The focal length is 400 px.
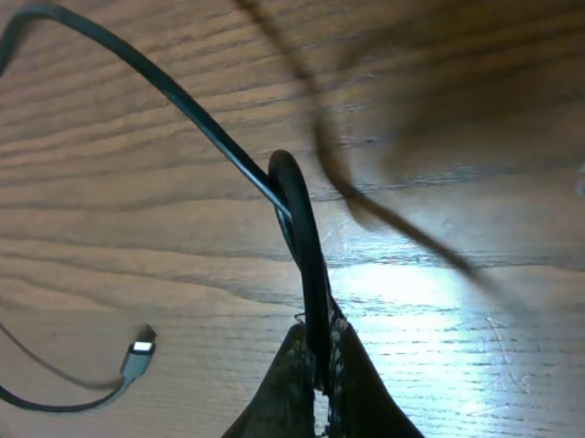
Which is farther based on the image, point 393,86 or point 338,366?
point 393,86

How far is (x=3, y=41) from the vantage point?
0.172m

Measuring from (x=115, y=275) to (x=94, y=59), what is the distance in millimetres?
99

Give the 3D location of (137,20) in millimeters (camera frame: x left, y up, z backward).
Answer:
(56, 72, -145)

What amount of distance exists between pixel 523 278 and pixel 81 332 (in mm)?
222

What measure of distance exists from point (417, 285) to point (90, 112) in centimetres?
14.8

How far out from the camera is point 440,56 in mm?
111

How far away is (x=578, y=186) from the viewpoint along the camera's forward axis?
0.356 feet

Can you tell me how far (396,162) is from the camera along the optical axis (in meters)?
0.126

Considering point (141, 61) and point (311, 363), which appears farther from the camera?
point (141, 61)

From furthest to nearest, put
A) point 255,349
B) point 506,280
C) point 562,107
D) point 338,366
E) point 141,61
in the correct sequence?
point 255,349, point 141,61, point 506,280, point 562,107, point 338,366

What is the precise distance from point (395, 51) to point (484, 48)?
2.5 centimetres

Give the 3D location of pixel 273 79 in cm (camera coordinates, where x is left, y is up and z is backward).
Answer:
(0.6, 4.7, -13.3)

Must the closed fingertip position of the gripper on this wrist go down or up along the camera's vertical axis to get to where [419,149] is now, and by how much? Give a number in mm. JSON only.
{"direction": "up", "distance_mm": 56}

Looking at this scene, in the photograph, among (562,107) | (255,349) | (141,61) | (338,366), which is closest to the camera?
(338,366)

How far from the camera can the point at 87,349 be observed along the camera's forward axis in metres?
0.229

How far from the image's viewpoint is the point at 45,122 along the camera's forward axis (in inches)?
7.06

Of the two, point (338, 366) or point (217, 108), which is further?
point (217, 108)

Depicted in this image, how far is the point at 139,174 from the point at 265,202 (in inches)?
2.29

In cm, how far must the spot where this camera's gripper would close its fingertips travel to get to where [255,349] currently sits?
9.1

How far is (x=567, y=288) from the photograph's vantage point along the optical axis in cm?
11.9

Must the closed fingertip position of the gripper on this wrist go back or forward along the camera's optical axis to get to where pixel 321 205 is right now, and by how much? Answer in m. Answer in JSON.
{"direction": "forward", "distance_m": 0.047}

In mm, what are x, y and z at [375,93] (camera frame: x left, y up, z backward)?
(-26, 39, -122)

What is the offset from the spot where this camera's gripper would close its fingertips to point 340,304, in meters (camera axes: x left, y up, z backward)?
(-0.014, 0.001, -0.059)

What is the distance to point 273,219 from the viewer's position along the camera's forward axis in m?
0.152

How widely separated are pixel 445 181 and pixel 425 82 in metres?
0.031

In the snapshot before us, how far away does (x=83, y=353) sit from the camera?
0.232 metres
